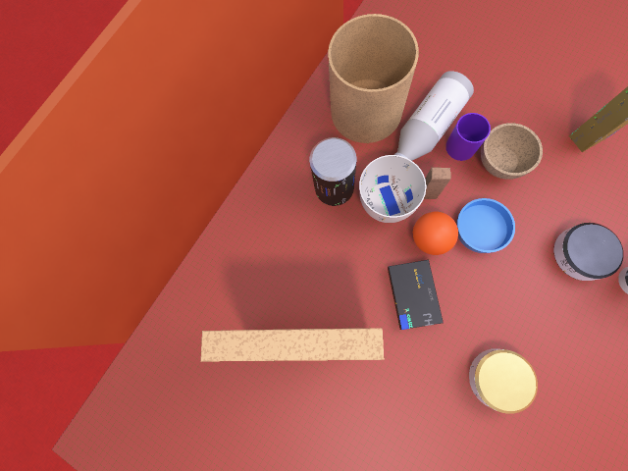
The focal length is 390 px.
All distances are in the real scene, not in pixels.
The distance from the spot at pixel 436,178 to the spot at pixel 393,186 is 98 millimetres.
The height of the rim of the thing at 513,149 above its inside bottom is 44 millimetres.
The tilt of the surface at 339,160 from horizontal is 0 deg.
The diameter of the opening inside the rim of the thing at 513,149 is 80 millimetres.
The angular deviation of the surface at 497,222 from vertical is 89 deg.
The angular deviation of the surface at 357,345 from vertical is 90 deg.
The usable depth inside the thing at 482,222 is 18 millimetres.
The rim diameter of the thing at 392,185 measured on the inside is 93 millimetres.
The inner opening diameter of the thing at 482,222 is 81 millimetres.
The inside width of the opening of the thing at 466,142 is 47 millimetres.
